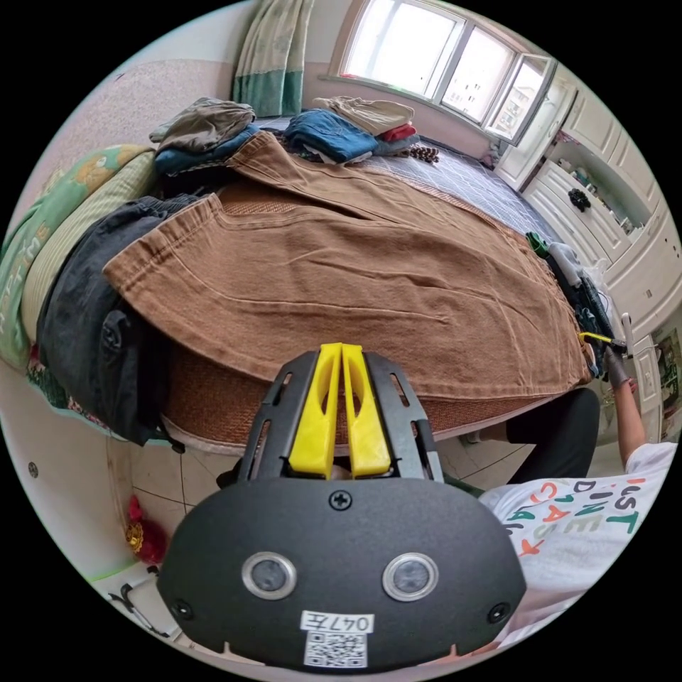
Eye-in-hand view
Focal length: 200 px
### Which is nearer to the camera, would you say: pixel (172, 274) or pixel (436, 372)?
pixel (172, 274)

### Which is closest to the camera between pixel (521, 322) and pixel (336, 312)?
pixel (336, 312)

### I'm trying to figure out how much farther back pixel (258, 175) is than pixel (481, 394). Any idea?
9 cm

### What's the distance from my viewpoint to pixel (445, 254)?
42 cm

